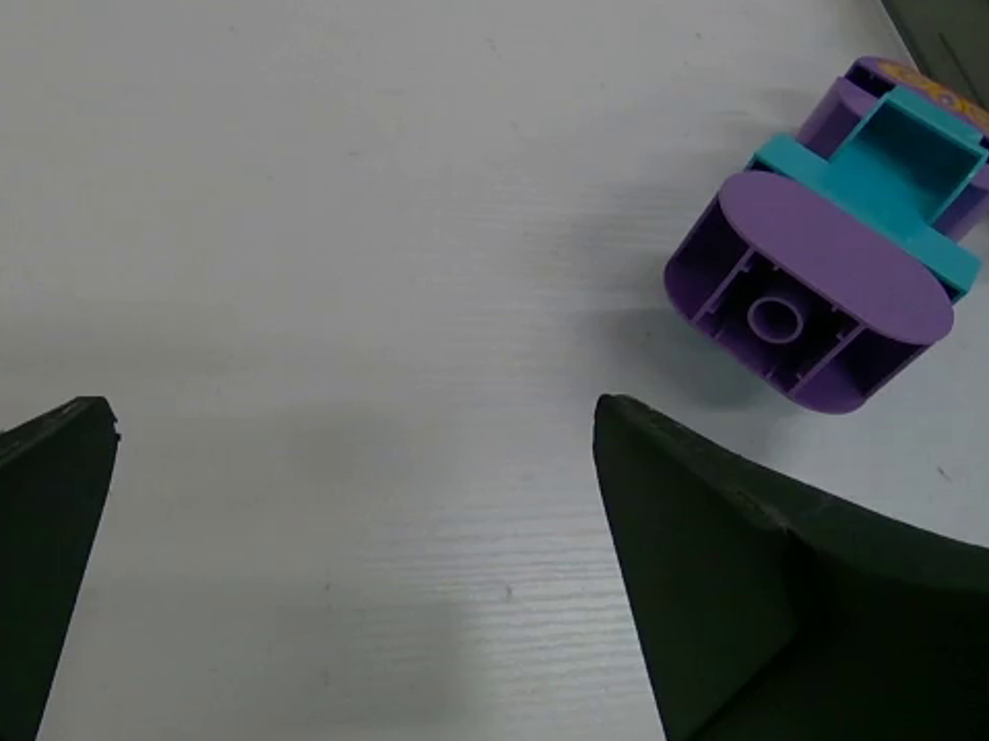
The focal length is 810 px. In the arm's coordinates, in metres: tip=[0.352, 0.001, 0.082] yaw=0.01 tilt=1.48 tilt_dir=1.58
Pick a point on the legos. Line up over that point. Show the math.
Legos: at (839, 252)
Spot straight below the gripper: (336, 542)
Error right in the image ≈ 0.121 m
Error up in the image ≈ 0.056 m
Image right, in the arm's axes = (cos(yaw), sin(yaw)) = (cos(0.01), sin(0.01)) = (1.000, 0.010)
Image up, in the arm's axes = (-sin(yaw), cos(yaw)) = (-0.010, 1.000)
Move = error right × image right + error up × image up = 0.121 × (1.000, 0.010) + 0.056 × (-0.010, 1.000) = (0.120, 0.057) m
Target = tip + move = (0.352, 0.001) + (0.120, 0.057) = (0.472, 0.058) m
Distance to move = √(0.120² + 0.057²) = 0.133 m
Lined up before moving (within 0.02 m)? 0.133 ≥ 0.02, so no
